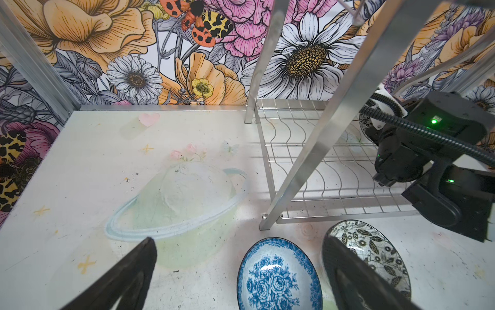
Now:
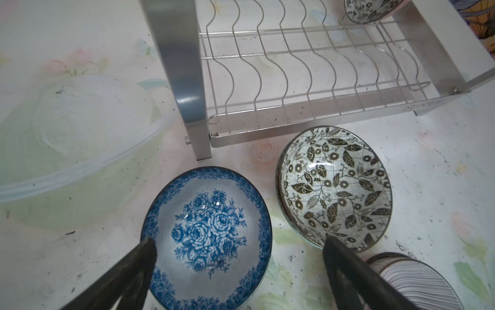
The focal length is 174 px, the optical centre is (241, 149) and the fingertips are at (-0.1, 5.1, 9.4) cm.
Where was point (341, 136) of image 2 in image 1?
[366, 229]
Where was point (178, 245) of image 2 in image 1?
[250, 295]
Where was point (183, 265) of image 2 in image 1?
out of view
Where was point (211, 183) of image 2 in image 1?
[274, 249]
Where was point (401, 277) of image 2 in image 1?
out of view
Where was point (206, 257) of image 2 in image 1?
out of view
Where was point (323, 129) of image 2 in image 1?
[353, 222]
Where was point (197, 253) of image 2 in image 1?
[262, 305]
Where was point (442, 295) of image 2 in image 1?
out of view
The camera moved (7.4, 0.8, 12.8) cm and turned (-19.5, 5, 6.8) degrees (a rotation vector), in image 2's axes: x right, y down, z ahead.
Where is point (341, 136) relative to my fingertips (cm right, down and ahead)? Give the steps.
In image 1: (366, 229)
Lens distortion: small, but non-square pixels can throw off triangulation
Depth by eye ≈ 20.0 cm
Right of the camera = (x - centre x) · depth / focal length = (341 - 241) · 20.0 / 174 = 11.5 cm
Down from the camera = (y - centre y) · depth / focal length = (136 - 149) · 20.0 / 174 = -1.5 cm
Offset = (right, down, depth) - fingertips = (11.5, -1.5, 20.0) - (-0.1, 5.1, 9.4) = (11.6, -6.6, 10.6) cm
Between the fingers? no
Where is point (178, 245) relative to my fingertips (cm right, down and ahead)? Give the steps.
In image 1: (250, 295)
Lens distortion: small
With the camera's turn undone = (250, 295) rotated by (19.5, -5, -6.8) degrees = (245, 213)
Shift in x = 245 - 178 = 67 px
Pixels from centre = 245 - 241 = 4 px
Depth = (focal length · move right - pixels from centre · move ahead) / shift = (174 · 7.4 - 4 · 12.8) / 67 = (1287.6 - 51.2) / 67 = 1236.4 / 67 = 18.5 cm
Right of the camera ≈ -6.7 cm
Down from the camera ≈ 9.5 cm
Offset = (right, down, depth) - fingertips = (-6.7, 9.5, 18.5) - (-0.1, 5.1, 9.4) = (-6.6, 4.4, 9.1) cm
Between the fingers? no
